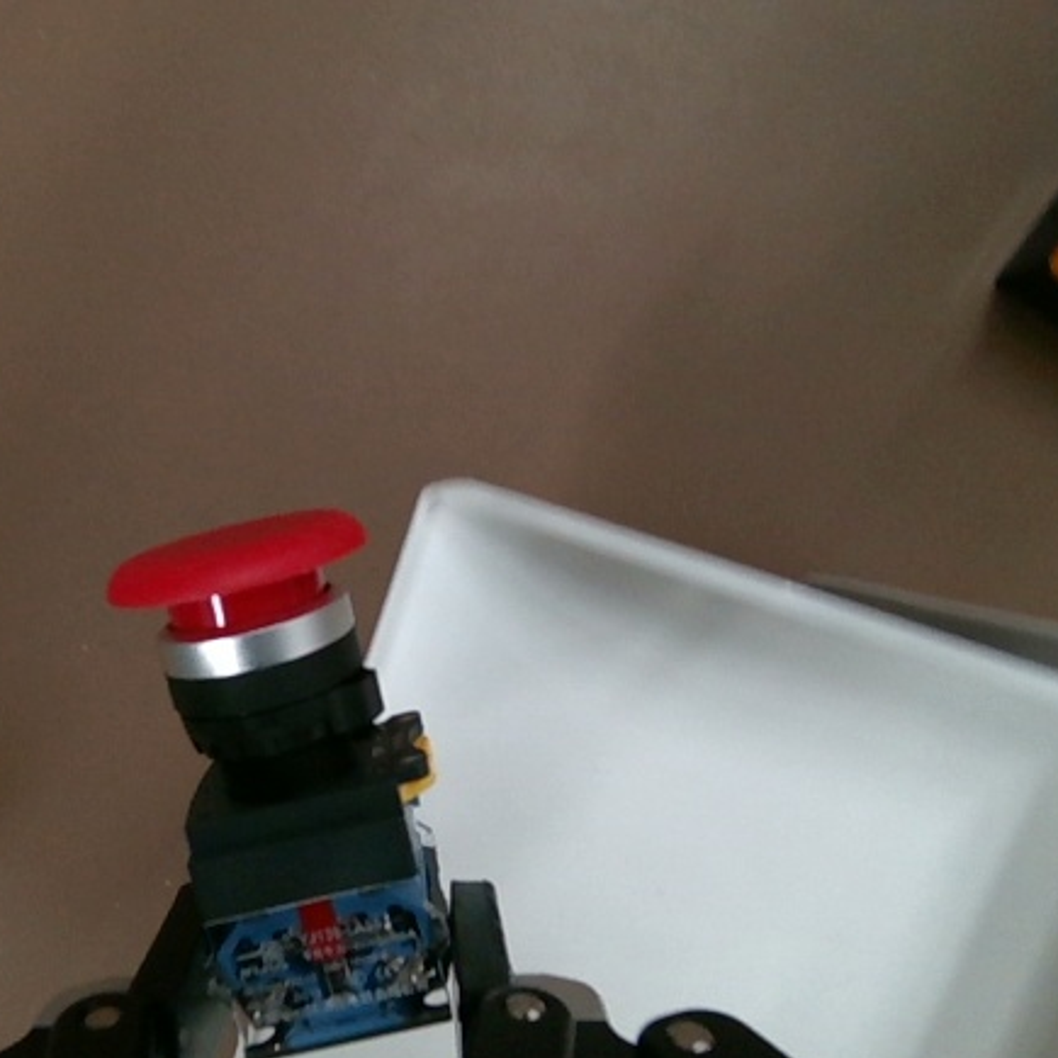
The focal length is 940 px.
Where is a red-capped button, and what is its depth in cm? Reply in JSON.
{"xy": [242, 577], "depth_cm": 12.8}
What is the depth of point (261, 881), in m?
0.133
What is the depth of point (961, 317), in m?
0.372
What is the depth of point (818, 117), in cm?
36.3
